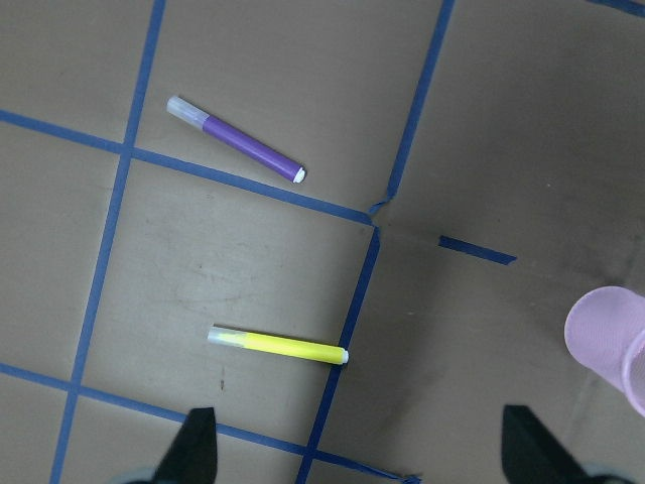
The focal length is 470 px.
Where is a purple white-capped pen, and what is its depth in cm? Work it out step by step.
Position in the image: (212, 125)
Endpoints: (168, 101), (303, 177)
Apparent size = √((303 - 168)² + (177 - 101)²) = 155 px
Actual size ≈ 13.6 cm
Depth = focal length · actual size / apparent size = 470 · 13.6 / 155 = 41.2 cm
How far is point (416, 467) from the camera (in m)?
0.465
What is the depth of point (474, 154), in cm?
42.2
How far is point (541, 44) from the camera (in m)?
0.408
